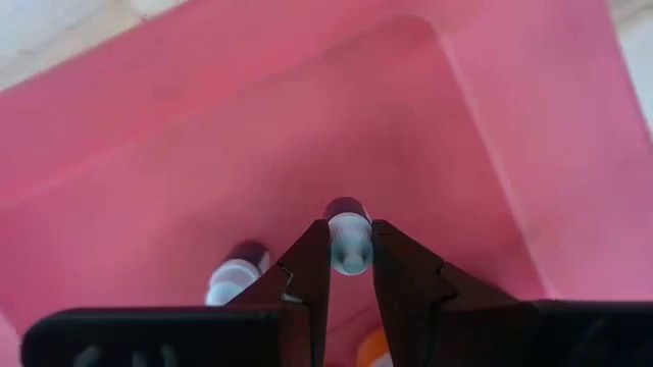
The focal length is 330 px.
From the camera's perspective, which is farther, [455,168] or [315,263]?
[455,168]

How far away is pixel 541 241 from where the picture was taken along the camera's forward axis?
6.34 inches

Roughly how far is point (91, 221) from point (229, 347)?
0.482 ft

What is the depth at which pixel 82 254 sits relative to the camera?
15.0cm

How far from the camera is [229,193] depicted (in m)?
0.15

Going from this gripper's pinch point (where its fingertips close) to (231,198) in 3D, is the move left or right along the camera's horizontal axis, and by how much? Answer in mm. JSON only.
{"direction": "left", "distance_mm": 53}

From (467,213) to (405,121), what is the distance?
53 millimetres

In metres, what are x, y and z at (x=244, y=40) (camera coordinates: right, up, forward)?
(-0.035, 0.062, 0.144)

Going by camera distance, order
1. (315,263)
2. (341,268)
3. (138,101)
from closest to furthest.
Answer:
1. (315,263)
2. (341,268)
3. (138,101)

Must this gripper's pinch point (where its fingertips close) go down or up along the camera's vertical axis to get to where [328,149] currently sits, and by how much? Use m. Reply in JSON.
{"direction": "up", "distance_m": 0.033}

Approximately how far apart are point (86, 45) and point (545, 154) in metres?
0.21

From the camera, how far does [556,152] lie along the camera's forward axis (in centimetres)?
15.7

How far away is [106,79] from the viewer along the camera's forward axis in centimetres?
14.2

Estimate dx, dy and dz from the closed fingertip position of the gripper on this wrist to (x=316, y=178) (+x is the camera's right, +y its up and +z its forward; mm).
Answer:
(-14, 20, 43)

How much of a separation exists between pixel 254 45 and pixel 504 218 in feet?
0.46

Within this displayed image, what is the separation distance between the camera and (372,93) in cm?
14.9

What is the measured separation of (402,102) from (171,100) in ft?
0.34

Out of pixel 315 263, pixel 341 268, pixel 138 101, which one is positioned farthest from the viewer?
pixel 138 101

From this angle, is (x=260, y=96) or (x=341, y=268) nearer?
(x=341, y=268)

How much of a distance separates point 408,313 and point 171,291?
0.400 feet

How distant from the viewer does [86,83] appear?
0.14 m

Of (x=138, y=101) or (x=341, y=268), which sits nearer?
(x=341, y=268)

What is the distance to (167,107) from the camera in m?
0.14

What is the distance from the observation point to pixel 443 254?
0.16m

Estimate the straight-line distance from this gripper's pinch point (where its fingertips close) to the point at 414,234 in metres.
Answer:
0.06

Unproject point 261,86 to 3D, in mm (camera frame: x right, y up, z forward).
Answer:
(-28, 42, 146)

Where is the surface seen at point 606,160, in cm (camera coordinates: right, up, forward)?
(13.6, 1.0, 15.9)
